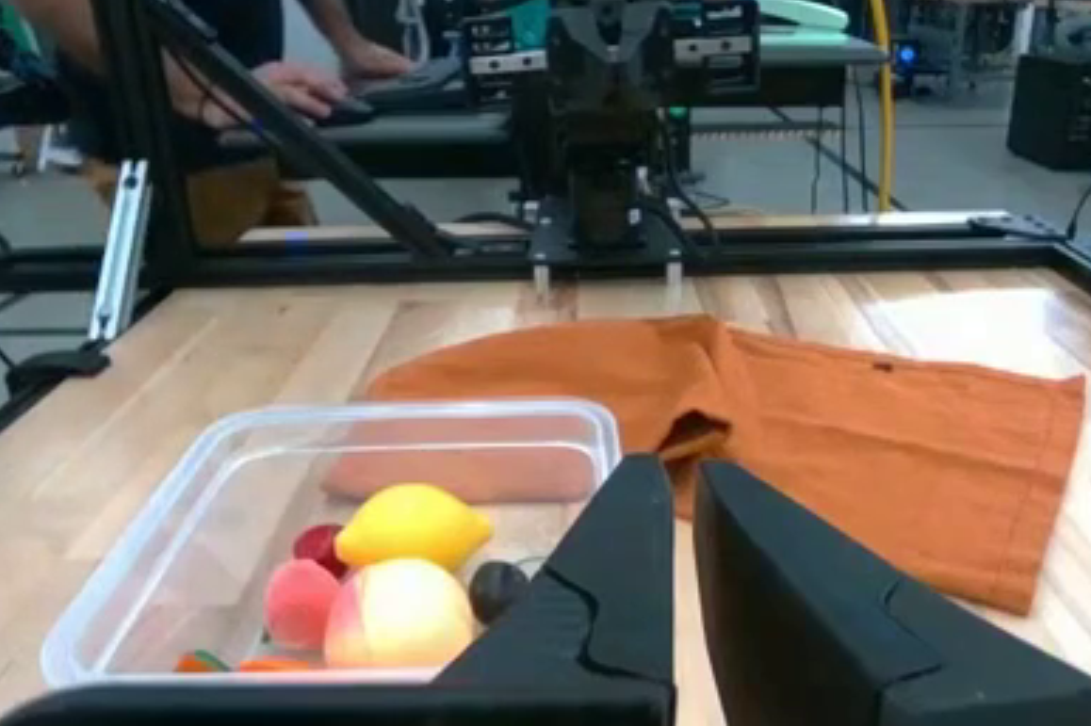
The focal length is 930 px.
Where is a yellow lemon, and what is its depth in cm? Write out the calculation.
Position in the image: (414, 521)
Edges: (346, 524), (490, 528)
Apparent size = sqrt((490 - 346)^2 + (528 - 524)^2) = 144 px
Real size ≈ 5.8 cm
Depth = focal length * real size / apparent size = 930 * 5.8 / 144 = 37.5 cm
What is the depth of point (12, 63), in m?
0.822
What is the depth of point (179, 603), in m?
0.324
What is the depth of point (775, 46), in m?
1.006
